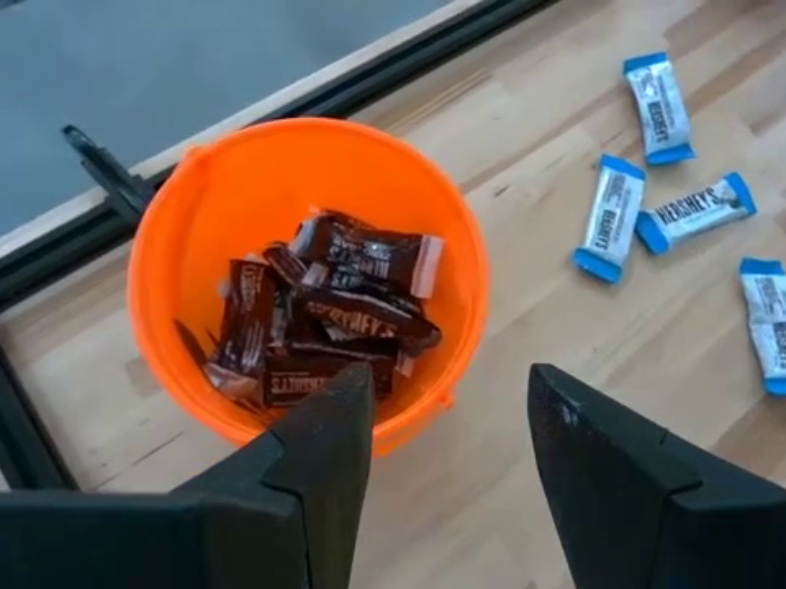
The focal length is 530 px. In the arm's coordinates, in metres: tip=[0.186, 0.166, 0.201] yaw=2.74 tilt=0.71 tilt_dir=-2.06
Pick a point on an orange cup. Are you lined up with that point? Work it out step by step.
Orange cup: at (161, 246)
Spot straight below the gripper: (399, 461)
Error right in the image: about -0.110 m
Error up in the image: about 0.083 m
Image right, in the arm's axes = (cos(yaw), sin(yaw)) = (cos(2.74), sin(2.74)) = (-0.920, 0.391)
Image up, in the arm's axes = (-sin(yaw), cos(yaw)) = (-0.391, -0.920)
Move = error right * image right + error up * image up = -0.110 * (-0.920, 0.391) + 0.083 * (-0.391, -0.920) = (0.069, -0.119) m
New position = tip + move = (0.186, 0.166) + (0.069, -0.119) = (0.255, 0.047) m
Length of the move = sqrt(0.069^2 + (-0.119)^2) = 0.138 m
Lined up (within 0.02 m)? 0.138 >= 0.02, so no
